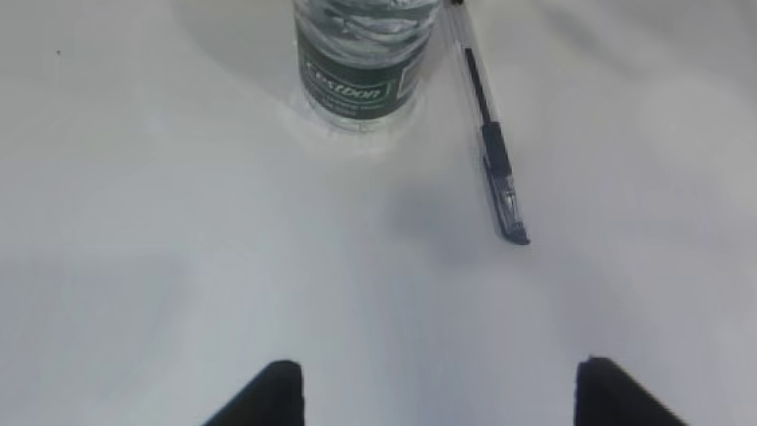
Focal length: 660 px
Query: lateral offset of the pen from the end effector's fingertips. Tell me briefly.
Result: For the pen: 3.2 cm to the right.
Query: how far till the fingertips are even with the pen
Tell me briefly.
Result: Looks like 24.0 cm.
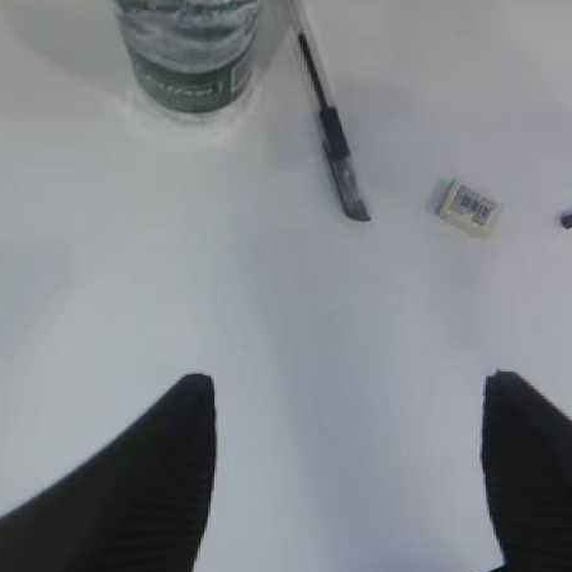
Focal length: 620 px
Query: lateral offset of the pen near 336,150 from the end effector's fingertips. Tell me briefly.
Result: For the pen near 336,150: 0.5 cm to the left.
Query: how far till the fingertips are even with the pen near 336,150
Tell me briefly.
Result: Looks like 24.1 cm.
